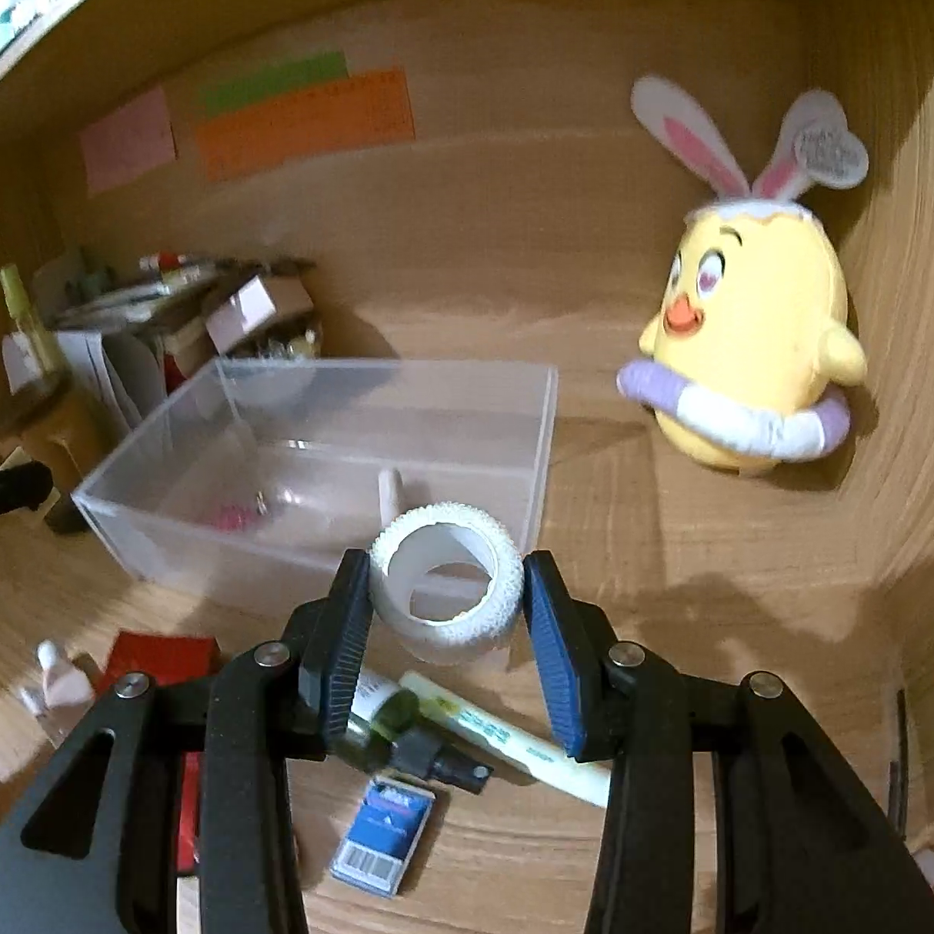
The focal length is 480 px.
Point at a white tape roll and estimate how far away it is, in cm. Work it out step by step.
Pixel: (424, 539)
Opposite edges: (446, 502), (446, 664)
Span in pixels = 664 - 502 = 162 px
Physical span ≈ 4.2 cm
Depth = focal length * physical span / span in pixels = 480 * 4.2 / 162 = 12.4 cm
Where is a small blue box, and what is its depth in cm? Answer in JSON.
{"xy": [381, 838], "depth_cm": 14.0}
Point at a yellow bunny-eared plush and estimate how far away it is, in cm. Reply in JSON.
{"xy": [749, 320], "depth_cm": 21.5}
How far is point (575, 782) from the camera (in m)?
0.148
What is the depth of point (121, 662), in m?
0.178
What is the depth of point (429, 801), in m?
0.153
